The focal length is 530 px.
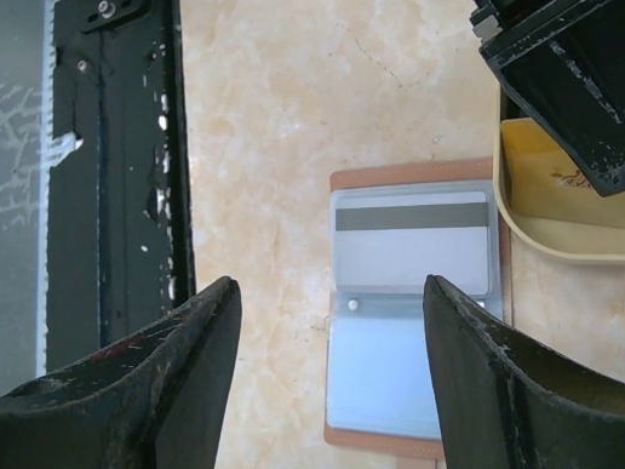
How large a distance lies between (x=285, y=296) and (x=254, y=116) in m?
0.126

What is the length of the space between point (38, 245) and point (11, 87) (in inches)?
6.13

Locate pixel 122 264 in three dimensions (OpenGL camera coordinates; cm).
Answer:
(-13.7, -2.2, -39.0)

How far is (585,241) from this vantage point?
10.23 inches

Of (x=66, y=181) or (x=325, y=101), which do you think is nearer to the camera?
(x=325, y=101)

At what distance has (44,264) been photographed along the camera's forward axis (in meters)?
0.419

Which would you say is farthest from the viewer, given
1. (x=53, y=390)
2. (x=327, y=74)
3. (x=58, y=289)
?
(x=58, y=289)

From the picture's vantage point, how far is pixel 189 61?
1.306ft

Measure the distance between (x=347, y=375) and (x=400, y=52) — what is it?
19.7cm

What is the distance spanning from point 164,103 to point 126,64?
55 mm

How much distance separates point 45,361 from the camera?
403 millimetres

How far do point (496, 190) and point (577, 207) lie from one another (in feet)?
0.160

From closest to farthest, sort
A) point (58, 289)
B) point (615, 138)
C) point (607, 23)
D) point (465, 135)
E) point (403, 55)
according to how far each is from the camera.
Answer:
point (607, 23) → point (615, 138) → point (465, 135) → point (403, 55) → point (58, 289)

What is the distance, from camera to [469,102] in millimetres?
298

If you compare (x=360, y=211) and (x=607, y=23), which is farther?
(x=360, y=211)

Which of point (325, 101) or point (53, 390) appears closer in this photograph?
point (53, 390)

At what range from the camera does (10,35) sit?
490mm

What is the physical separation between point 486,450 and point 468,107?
0.246 m

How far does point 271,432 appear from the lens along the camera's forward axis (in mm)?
321

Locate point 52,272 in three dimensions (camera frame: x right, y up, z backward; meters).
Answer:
(-0.199, -0.028, -0.415)

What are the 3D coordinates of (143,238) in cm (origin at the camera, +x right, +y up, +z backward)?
(-12.1, -0.2, -38.7)

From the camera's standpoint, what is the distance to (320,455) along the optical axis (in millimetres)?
306

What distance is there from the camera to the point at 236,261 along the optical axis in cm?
35.1
